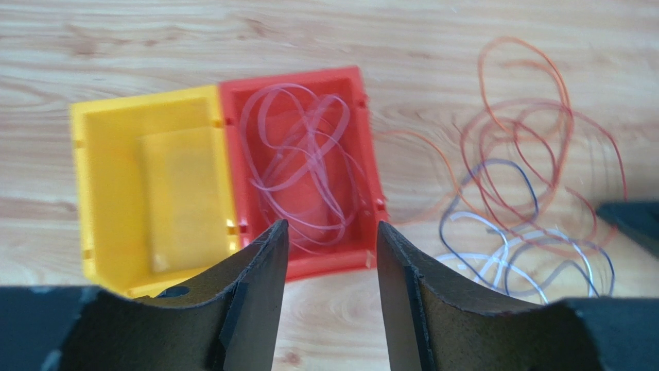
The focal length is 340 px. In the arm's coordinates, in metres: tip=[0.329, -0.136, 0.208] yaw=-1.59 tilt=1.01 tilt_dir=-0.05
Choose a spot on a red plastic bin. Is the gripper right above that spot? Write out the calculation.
Red plastic bin: pixel (344, 256)
Going straight down, the gripper lands at: (322, 233)
Gap right in the image ≈ 0.019 m
Gap up in the image ≈ -0.021 m
Image right, in the arm's axes = (cos(yaw), sin(yaw)) = (cos(-1.59), sin(-1.59)) = (-0.019, -1.000)
Image up, in the arm's axes = (-sin(yaw), cos(yaw)) = (1.000, -0.019)
Move = gap right × image right + gap up × image up = 0.019 × (-0.019, -1.000) + (-0.021) × (1.000, -0.019) = (-0.021, -0.019) m
New position = tip + move = (0.329, -0.136) + (-0.021, -0.019) = (0.308, -0.155) m
Length of the move = √((-0.021)² + (-0.019)²) = 0.028 m
Lined up (within 0.02 m)? 0.028 ≥ 0.02, so no
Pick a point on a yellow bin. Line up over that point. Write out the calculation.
Yellow bin: pixel (158, 232)
Going straight down, the gripper lands at: (322, 233)
Gap right in the image ≈ -0.166 m
Gap up in the image ≈ -0.002 m
Image right, in the arm's axes = (cos(yaw), sin(yaw)) = (cos(-1.59), sin(-1.59)) = (-0.019, -1.000)
Image up, in the arm's axes = (-sin(yaw), cos(yaw)) = (1.000, -0.019)
Move = gap right × image right + gap up × image up = -0.166 × (-0.019, -1.000) + (-0.002) × (1.000, -0.019) = (0.001, 0.166) m
New position = tip + move = (0.329, -0.136) + (0.001, 0.166) = (0.330, 0.030) m
Length of the move = √(0.001² + 0.166²) = 0.166 m
Lined up before the move (within 0.02 m)? 0.166 ≥ 0.02, so no
